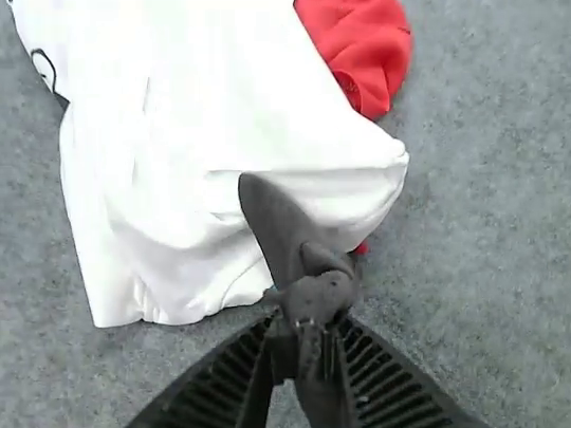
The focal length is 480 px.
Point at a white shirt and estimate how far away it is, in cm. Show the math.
Position in the image: (191, 131)
Opposite edges: (60, 169), (343, 94)
Size in pixels = √((343 − 60)² + (169 − 94)²) = 293 px
Physical size ≈ 16.6 cm
Depth = focal length × physical size / size in pixels = 480 × 16.6 / 293 = 27.2 cm
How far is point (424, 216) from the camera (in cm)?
33.1
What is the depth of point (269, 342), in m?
0.119
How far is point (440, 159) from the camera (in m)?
0.339
